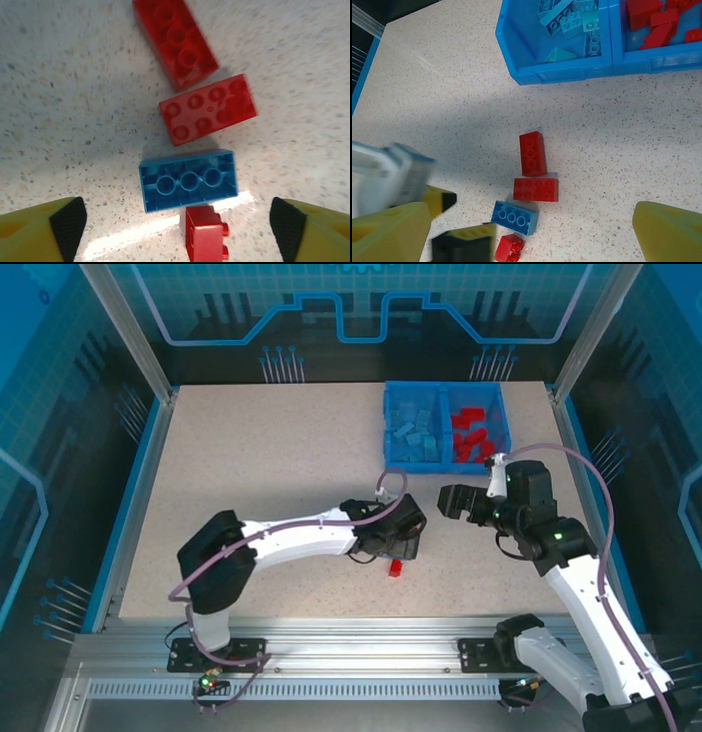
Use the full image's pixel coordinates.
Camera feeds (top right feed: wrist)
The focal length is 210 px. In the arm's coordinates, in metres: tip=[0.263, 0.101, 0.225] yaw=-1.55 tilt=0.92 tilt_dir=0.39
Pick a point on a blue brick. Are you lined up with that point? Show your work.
Blue brick: pixel (514, 218)
Spot straight below the gripper: (602, 215)
Error right in the picture ~ -0.119 m
Error up in the picture ~ -0.004 m
Picture right, in the arm's axes = (cos(yaw), sin(yaw)) = (cos(-1.55), sin(-1.55)) = (0.021, -1.000)
Picture up, in the arm's axes = (-sin(yaw), cos(yaw)) = (1.000, 0.021)
Move = error right * picture right + error up * picture up = -0.119 * (0.021, -1.000) + (-0.004) * (1.000, 0.021) = (-0.006, 0.119) m
Target = tip + move = (0.263, 0.101) + (-0.006, 0.119) = (0.257, 0.220) m
Distance to move = sqrt((-0.006)**2 + 0.119**2) = 0.119 m
Lined up (within 0.02 m)? 0.119 >= 0.02, so no
